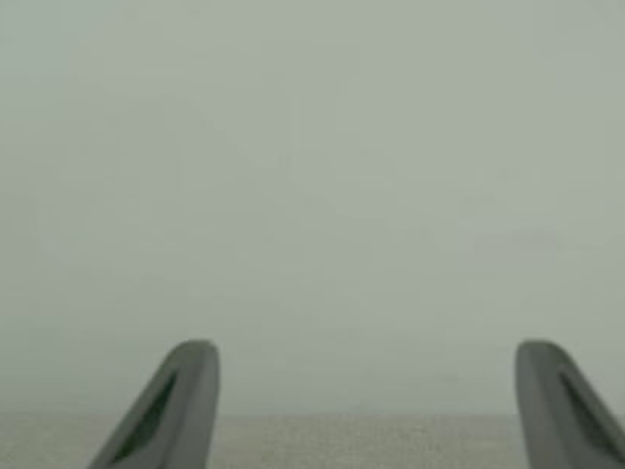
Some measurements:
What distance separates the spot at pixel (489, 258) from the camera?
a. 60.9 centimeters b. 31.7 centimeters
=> a.
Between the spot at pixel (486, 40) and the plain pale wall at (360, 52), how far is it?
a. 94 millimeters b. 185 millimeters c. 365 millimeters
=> a.
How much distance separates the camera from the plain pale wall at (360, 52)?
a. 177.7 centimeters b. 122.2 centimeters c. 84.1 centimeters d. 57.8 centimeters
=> d.
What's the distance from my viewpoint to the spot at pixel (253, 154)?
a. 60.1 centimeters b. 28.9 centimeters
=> a.
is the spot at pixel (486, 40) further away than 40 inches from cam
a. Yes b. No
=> b.
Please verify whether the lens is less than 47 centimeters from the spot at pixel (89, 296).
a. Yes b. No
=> b.
